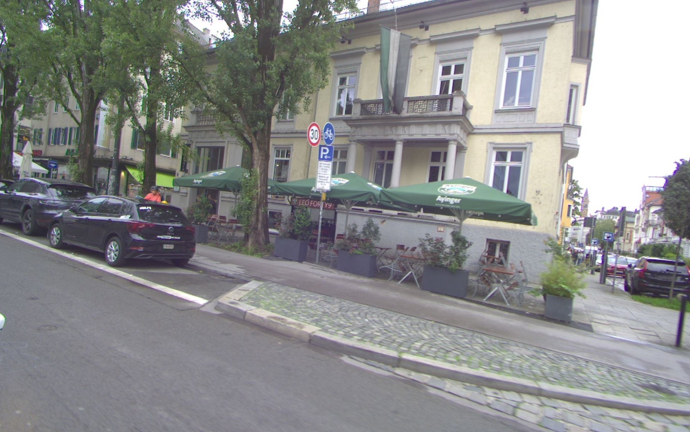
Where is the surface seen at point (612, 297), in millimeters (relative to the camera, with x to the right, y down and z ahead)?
(9349, 2733, 12639)

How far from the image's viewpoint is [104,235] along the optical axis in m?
7.84

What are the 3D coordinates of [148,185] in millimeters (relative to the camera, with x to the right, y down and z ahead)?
(-8613, -1267, 16020)

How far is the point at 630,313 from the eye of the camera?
938 cm

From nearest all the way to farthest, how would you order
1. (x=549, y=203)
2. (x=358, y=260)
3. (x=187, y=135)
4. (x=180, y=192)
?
(x=358, y=260) → (x=549, y=203) → (x=180, y=192) → (x=187, y=135)

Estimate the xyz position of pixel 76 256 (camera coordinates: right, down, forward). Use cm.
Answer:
(-603, 88, 817)

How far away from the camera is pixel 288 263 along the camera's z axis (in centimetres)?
994

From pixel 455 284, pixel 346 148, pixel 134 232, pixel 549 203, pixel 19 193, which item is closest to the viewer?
pixel 134 232

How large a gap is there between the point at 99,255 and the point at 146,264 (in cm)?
141

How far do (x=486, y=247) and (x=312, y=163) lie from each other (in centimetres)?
974

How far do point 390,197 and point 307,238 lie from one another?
3.07m

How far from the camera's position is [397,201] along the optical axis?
913 cm

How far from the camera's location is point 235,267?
352 inches

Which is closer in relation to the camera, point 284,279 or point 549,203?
point 284,279

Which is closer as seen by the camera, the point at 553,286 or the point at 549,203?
the point at 553,286

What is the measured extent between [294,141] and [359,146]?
422 centimetres

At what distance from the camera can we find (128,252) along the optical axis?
7267 millimetres

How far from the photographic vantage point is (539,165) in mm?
13823

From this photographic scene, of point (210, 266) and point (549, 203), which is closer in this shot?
point (210, 266)

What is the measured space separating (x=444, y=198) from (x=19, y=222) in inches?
480

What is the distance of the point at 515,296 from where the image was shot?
9.27 meters

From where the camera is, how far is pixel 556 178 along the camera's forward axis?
1353 cm

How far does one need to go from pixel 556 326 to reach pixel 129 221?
8557 millimetres
